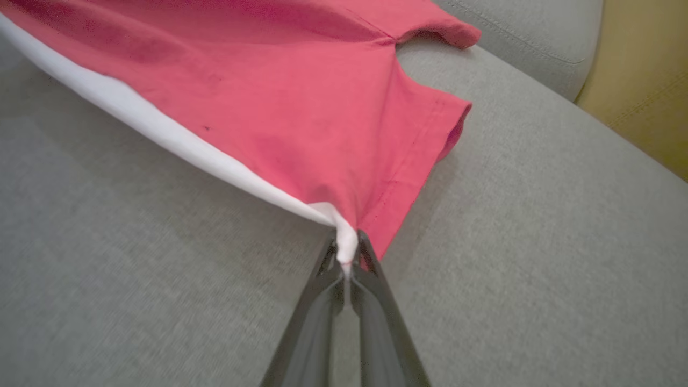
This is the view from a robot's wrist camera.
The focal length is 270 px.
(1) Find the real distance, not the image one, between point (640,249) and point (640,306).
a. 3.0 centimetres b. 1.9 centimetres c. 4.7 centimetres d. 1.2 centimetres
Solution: c
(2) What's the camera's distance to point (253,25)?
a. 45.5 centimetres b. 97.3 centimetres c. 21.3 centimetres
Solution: c
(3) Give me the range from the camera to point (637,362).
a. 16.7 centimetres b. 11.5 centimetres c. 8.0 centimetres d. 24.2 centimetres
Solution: a
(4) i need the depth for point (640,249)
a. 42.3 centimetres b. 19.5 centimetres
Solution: b
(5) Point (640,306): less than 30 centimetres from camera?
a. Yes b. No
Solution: a
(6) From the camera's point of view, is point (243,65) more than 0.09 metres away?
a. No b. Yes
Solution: b
